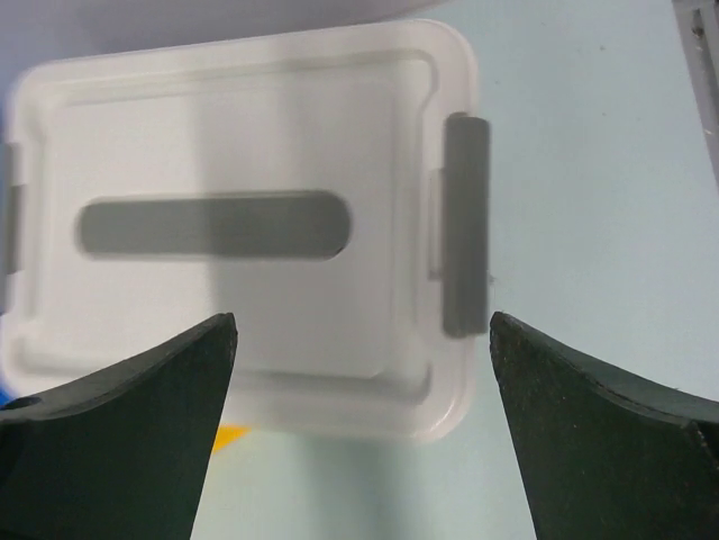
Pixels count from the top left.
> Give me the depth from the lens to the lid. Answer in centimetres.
Depth: 24.3 cm.
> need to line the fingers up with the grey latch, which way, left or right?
Right.
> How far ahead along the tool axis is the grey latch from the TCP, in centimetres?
7.4 cm along the approach axis.
